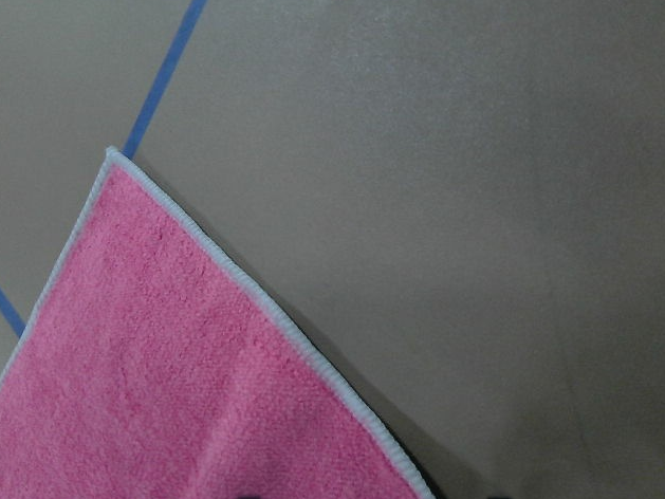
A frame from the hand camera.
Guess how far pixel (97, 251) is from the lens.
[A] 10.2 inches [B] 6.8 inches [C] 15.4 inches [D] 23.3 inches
A
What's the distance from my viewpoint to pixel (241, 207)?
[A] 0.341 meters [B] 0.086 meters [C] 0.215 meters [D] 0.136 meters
C
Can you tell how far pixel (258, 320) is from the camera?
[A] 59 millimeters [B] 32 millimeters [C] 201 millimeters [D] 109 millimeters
C
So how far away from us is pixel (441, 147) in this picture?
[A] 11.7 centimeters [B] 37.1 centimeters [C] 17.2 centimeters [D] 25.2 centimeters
C
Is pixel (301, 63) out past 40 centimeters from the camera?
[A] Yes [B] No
B
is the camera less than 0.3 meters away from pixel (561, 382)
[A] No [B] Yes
B
